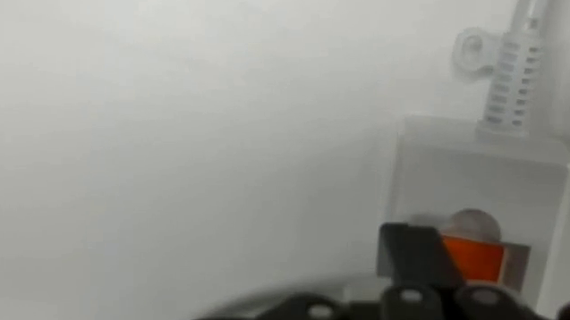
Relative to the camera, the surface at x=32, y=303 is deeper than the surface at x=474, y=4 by 0.05 metres.
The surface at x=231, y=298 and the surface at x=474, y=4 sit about 0.13 metres from each other.
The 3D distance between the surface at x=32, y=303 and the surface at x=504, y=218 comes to 0.18 metres.
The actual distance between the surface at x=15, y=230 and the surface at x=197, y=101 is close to 0.09 metres.
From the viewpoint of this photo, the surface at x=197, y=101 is 0.23 metres away.
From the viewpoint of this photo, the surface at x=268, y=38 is 0.22 metres away.
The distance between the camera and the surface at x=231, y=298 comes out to 0.24 metres.
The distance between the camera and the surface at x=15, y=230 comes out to 0.25 metres.
